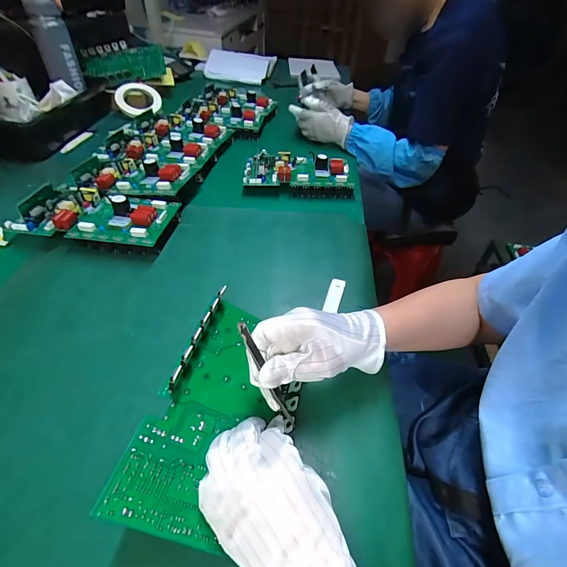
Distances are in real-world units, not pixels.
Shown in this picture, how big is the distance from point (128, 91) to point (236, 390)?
92.4 cm

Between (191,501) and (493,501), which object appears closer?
(191,501)

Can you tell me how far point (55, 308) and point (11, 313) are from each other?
49mm

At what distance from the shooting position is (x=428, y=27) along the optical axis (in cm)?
76.3

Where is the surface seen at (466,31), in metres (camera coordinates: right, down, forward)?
(0.422, -0.568, 0.754)

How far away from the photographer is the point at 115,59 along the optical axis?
3.258 ft

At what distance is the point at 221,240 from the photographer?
22.53 inches

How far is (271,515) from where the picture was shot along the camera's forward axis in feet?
0.675

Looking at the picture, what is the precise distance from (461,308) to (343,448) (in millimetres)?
210

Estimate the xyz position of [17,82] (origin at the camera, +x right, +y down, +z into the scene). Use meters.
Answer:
(-0.604, -0.454, 0.816)

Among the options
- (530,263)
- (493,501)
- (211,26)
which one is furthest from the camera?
(211,26)

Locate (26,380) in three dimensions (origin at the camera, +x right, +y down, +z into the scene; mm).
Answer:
(-271, 106, 352)

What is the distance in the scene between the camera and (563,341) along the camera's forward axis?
0.866 feet

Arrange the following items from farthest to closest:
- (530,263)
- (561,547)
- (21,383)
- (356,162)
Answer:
(356,162), (21,383), (530,263), (561,547)

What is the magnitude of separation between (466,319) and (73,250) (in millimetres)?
567

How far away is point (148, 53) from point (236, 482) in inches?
45.27

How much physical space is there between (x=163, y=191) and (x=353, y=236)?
0.339 m

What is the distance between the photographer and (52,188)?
0.561 meters

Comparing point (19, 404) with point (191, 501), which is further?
point (19, 404)

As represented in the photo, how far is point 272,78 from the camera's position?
121.9 centimetres

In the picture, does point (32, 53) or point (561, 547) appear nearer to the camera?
point (561, 547)

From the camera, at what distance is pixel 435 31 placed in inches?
29.03

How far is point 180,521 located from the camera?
0.747ft
